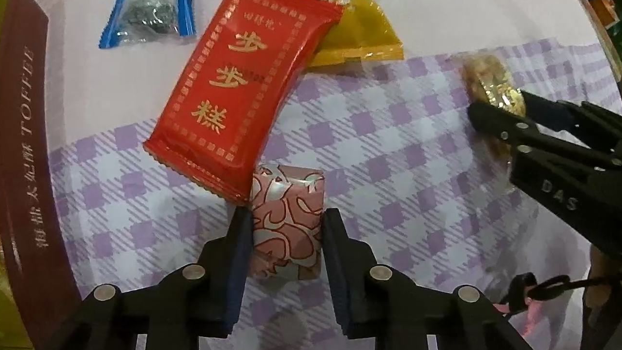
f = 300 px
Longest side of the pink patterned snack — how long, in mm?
Maybe 45 millimetres.

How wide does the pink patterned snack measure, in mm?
Probably around 25 millimetres.

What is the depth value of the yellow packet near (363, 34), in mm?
148 millimetres or so.

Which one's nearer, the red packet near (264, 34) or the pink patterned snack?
That would be the pink patterned snack.

